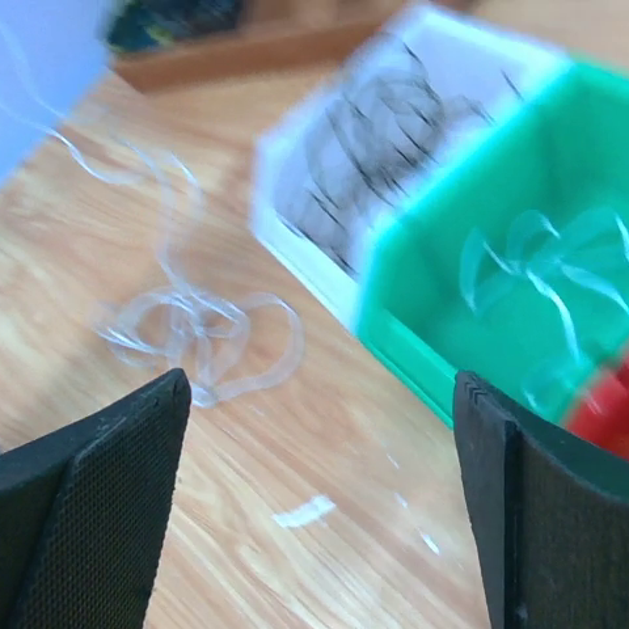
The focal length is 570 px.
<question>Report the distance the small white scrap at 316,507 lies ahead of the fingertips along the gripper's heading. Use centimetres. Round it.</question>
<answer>Close to 4 centimetres.</answer>
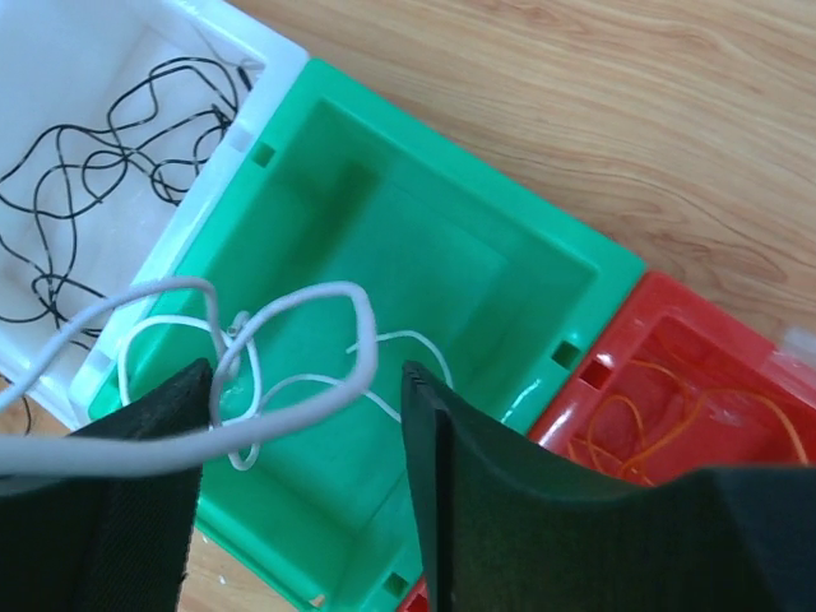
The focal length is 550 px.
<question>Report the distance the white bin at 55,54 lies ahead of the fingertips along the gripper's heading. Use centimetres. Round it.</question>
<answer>Close to 14 centimetres.</answer>
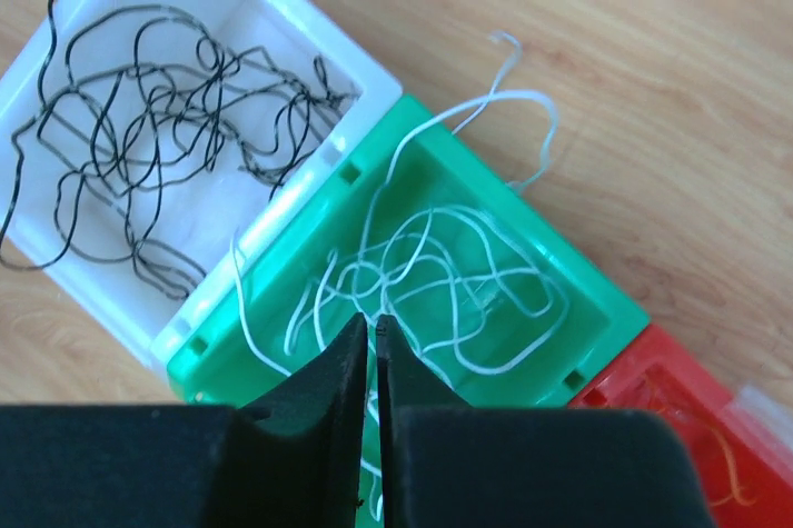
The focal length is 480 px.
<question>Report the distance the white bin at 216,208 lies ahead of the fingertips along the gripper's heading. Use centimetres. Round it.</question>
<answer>Close to 11 centimetres.</answer>
